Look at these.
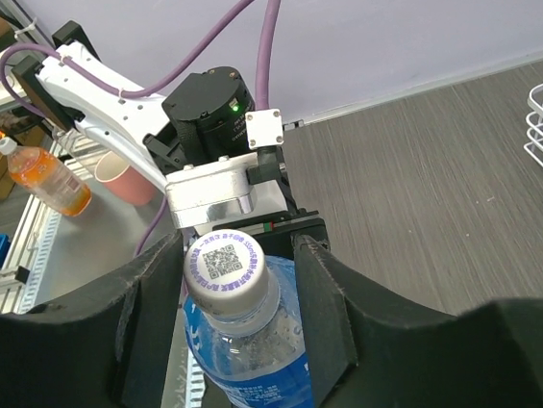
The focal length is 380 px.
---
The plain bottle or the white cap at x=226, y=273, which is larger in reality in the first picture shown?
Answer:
The plain bottle.
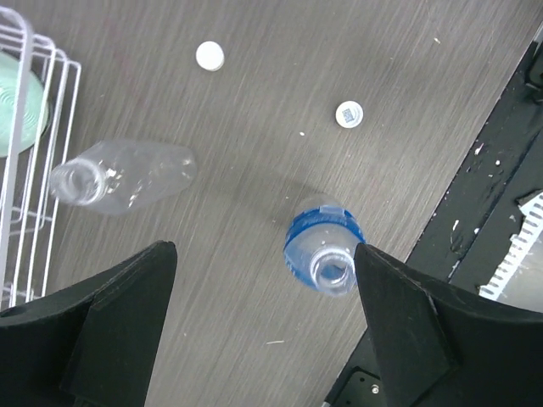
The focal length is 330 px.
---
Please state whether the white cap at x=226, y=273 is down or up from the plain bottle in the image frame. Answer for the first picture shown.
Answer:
Down.
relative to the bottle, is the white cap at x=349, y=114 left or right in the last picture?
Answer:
Right.
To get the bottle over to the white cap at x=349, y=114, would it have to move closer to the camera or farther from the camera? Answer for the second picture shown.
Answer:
Farther.
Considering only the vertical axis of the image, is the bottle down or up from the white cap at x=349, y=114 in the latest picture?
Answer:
Down.
